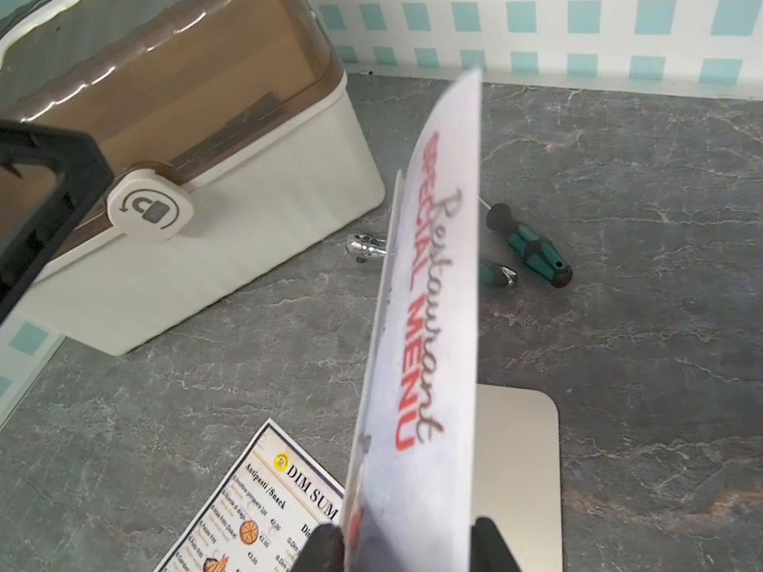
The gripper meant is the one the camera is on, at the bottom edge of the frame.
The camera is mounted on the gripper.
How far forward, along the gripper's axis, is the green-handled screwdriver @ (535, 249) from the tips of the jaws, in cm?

27.4 cm.

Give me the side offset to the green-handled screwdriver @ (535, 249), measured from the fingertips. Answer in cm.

10.0 cm to the right.

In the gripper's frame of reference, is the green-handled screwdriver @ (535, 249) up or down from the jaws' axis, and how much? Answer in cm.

4.2 cm down.

